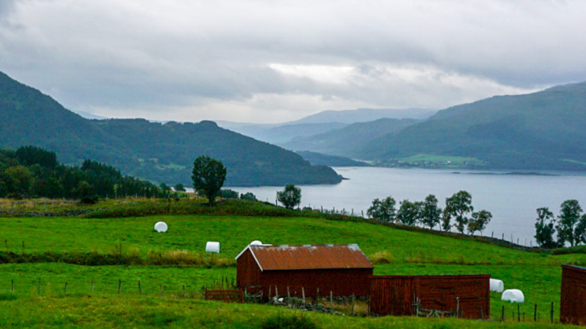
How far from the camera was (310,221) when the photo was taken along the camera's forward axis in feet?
258

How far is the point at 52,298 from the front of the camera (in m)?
24.1

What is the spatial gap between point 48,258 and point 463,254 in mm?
40024

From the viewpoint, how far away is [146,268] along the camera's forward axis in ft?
142

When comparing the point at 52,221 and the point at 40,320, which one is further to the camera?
the point at 52,221

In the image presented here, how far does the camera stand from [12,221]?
195 ft

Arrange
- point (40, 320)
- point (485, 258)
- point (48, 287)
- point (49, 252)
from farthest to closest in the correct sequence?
point (485, 258)
point (49, 252)
point (48, 287)
point (40, 320)

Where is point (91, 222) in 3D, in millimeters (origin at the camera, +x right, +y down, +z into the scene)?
(-23124, 6640, 66126)

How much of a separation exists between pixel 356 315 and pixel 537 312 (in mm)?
15187

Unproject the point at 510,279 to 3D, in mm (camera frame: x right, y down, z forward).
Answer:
(16574, 8800, 49214)

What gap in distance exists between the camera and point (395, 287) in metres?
31.4

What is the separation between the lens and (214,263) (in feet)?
156

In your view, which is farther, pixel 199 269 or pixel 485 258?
pixel 485 258

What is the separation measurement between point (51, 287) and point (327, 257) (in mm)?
15009

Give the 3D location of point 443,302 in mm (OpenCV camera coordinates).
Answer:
(7338, 6871, 31538)

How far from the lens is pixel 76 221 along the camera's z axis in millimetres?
65005

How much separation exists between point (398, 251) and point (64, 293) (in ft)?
138

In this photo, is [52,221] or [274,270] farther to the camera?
[52,221]

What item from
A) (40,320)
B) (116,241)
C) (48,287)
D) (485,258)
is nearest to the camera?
(40,320)

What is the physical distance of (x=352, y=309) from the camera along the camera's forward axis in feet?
101

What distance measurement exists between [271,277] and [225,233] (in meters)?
32.0

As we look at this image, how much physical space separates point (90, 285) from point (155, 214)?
4309 cm

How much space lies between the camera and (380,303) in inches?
1233
